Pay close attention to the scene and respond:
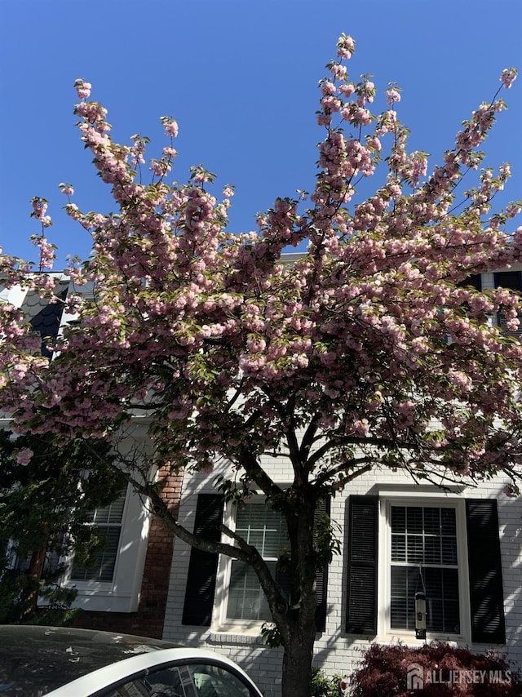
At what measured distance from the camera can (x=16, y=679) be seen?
87.7 inches

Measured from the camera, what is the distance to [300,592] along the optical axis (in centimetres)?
589

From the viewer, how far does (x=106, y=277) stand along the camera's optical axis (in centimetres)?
678

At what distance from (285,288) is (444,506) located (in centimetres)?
461

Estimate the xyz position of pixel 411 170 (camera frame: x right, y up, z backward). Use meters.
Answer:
(1.78, 2.10, -6.76)

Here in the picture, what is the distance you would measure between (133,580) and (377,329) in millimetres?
5913

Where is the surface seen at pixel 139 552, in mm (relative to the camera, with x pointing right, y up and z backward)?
(-1887, -3183, -8898)

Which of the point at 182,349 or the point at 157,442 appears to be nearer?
the point at 182,349

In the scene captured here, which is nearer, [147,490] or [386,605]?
[147,490]

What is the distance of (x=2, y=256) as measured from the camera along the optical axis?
23.1ft

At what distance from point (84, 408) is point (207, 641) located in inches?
173

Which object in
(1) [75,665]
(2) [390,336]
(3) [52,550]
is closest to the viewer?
(1) [75,665]

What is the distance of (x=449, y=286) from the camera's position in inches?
214

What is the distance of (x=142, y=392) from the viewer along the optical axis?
6320mm

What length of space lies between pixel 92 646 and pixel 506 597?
6660 mm

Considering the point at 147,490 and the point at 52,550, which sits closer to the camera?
the point at 147,490

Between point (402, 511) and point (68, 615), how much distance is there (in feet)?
16.0

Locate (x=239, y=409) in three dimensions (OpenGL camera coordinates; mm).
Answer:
(-297, -835, -7852)

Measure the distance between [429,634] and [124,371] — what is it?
5.47m

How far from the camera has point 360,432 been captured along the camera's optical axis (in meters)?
6.15

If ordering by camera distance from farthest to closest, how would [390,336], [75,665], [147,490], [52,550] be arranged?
[52,550] > [147,490] > [390,336] > [75,665]

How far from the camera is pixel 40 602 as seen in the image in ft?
27.6

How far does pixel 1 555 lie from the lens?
24.4ft
